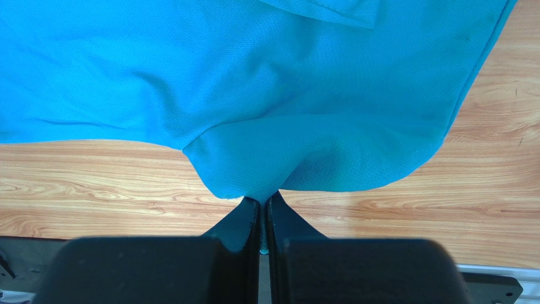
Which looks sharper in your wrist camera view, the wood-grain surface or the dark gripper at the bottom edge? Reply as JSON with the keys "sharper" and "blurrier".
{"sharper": "wood-grain surface", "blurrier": "gripper"}

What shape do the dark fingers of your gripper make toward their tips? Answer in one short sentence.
They taper to a narrow point where they meet.

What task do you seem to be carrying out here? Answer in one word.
Folding

Camera-to-cloth near x=303, y=82 range?
7.3 inches

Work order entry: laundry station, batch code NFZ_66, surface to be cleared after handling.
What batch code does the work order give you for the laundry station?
Batch code NFZ_66

